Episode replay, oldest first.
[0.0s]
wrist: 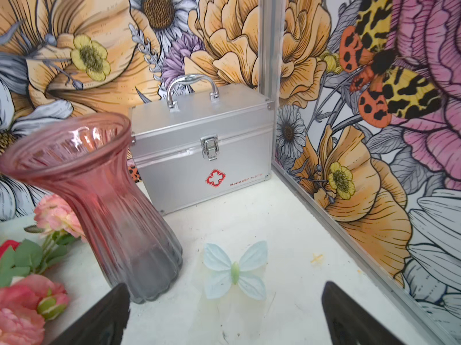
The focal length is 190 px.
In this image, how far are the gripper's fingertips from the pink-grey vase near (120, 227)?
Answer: about 150 mm
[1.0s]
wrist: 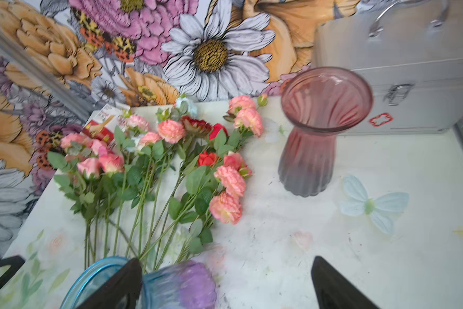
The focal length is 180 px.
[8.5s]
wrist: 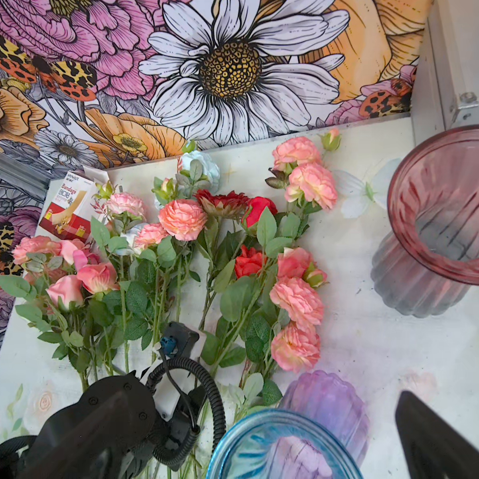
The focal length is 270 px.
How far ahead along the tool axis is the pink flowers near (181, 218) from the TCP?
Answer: about 324 mm
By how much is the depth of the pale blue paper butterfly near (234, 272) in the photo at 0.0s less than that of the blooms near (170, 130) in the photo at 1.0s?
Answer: 162 mm
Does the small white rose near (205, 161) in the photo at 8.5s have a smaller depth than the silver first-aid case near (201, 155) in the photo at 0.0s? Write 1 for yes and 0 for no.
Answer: 0
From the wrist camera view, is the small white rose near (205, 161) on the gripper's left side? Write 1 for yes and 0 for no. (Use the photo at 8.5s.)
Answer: 1
